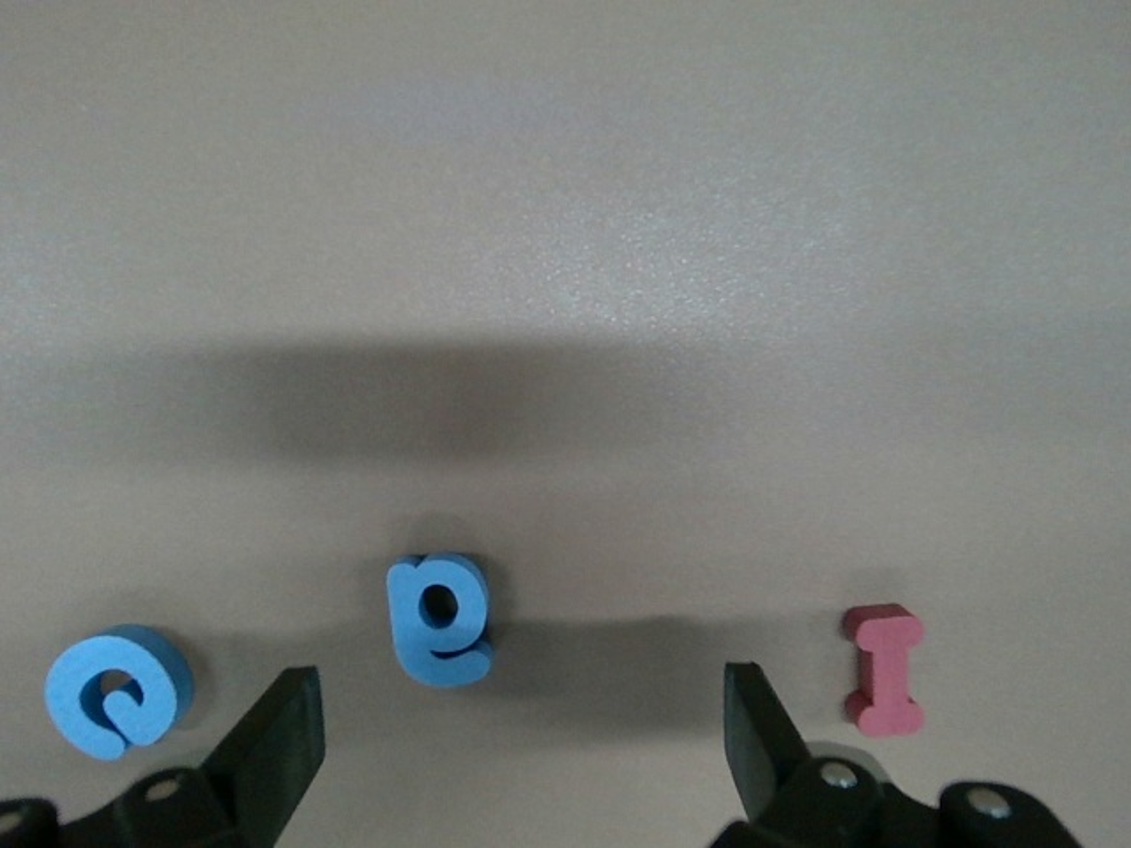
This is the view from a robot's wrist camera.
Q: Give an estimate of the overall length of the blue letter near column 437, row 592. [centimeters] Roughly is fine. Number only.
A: 3
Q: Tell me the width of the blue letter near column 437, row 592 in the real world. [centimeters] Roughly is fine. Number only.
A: 2
